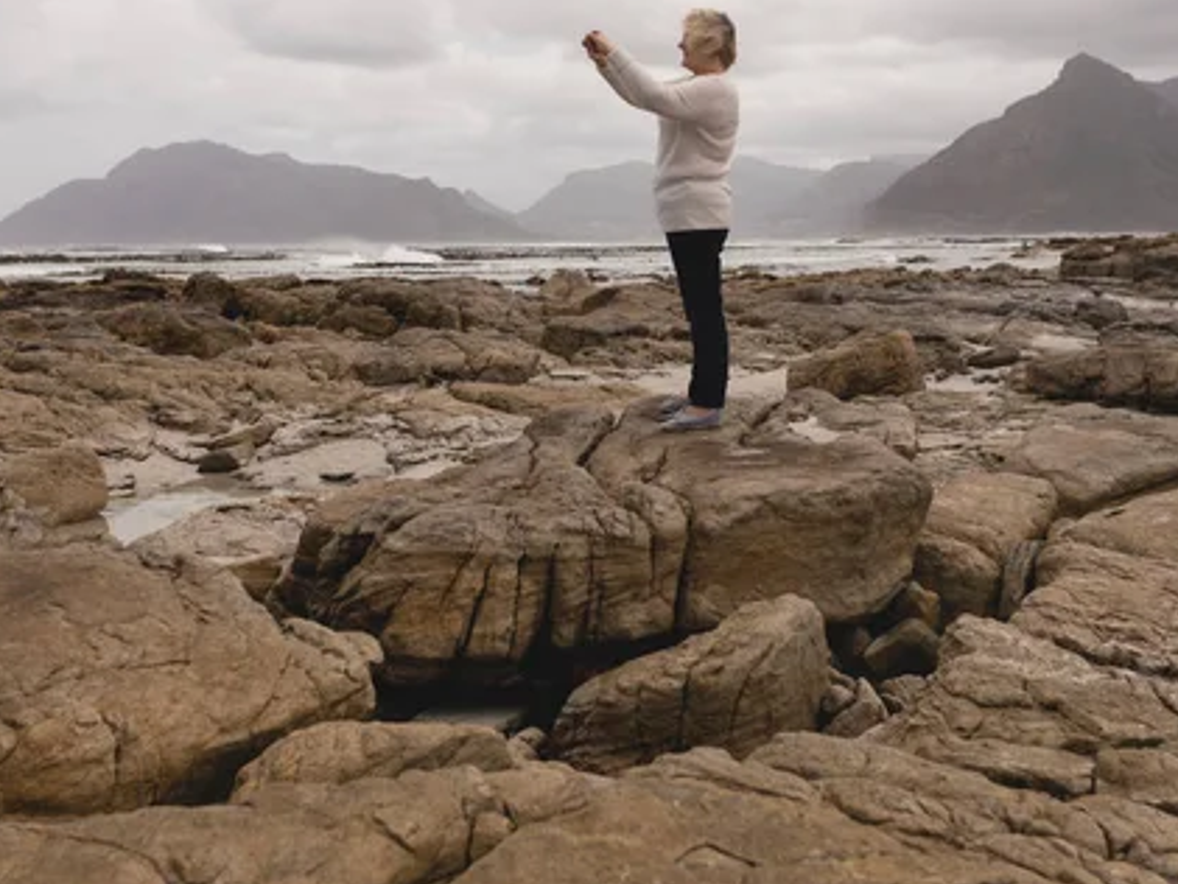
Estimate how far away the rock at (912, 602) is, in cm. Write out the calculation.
Edges: (883, 615), (942, 615)
Real span ~ 34.4 cm
Apparent span = 942 - 883 = 59 px
Focal length ~ 1010 px
Distance = focal length * real span / apparent span = 1010 * 34.4 / 59 = 588.9 cm
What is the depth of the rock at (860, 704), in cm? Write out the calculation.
Edges: (867, 680), (830, 734)
Real span ~ 29.9 cm
Apparent span = sqrt((867 - 830)**2 + (734 - 680)**2) = 65 px
Distance = focal length * real span / apparent span = 1010 * 29.9 / 65 = 464.6 cm
